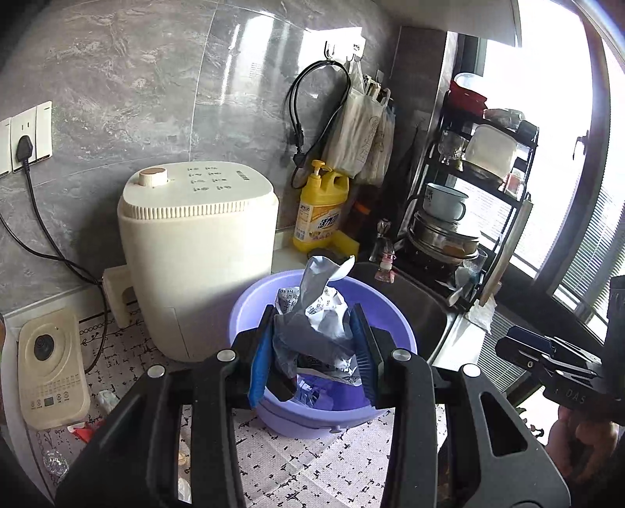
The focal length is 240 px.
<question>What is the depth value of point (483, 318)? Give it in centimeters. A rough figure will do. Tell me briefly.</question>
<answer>Along the camera's viewing axis, point (483, 318) is 54 centimeters out.</answer>
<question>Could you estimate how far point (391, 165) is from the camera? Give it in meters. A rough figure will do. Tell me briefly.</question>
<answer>The camera is separated from point (391, 165) by 0.68 meters.</answer>
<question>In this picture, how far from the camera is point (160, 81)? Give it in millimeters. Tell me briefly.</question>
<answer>Point (160, 81) has a depth from the camera of 254 millimeters.</answer>
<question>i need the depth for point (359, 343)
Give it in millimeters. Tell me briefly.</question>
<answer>Point (359, 343) lies at roughly 93 millimeters from the camera.</answer>
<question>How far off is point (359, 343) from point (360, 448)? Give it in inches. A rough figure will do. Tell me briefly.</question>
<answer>The Euclidean distance from point (360, 448) to point (359, 343) measures 11 inches.</answer>
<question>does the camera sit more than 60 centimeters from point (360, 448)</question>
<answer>No</answer>
